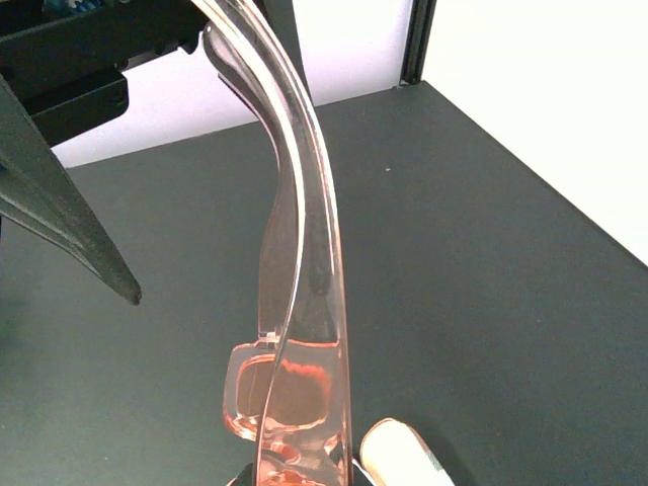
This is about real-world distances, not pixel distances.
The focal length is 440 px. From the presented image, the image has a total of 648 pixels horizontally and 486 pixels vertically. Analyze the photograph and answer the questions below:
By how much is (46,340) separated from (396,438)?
0.364 meters

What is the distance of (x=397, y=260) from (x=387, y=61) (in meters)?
0.446

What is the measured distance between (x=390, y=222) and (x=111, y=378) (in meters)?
0.368

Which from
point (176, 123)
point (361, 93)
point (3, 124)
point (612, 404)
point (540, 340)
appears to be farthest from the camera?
point (361, 93)

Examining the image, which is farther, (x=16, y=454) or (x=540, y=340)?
(x=540, y=340)

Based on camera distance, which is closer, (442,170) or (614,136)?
(614,136)

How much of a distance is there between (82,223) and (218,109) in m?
0.639

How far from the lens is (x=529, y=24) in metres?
0.601

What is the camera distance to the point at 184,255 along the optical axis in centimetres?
52.2

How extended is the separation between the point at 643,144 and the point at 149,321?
582 mm

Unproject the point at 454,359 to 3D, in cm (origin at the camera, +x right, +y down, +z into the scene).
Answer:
(12.9, 11.7, 44.5)

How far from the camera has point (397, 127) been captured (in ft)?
2.352

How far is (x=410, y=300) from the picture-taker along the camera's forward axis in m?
0.492

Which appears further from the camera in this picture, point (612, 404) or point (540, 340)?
point (540, 340)

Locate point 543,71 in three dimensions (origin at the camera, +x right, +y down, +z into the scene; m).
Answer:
(0.291, -0.228, 0.600)

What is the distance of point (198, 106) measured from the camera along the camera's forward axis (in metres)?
0.703

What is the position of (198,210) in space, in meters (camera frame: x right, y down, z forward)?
(-0.167, -0.044, 0.575)

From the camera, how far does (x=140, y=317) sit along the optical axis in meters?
0.463

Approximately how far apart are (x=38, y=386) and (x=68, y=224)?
0.373 metres

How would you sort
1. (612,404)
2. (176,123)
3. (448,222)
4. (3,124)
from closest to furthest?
1. (3,124)
2. (612,404)
3. (448,222)
4. (176,123)

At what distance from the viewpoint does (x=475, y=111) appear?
0.734 meters

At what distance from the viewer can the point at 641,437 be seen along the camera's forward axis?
403 millimetres

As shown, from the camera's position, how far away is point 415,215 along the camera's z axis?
1.907ft
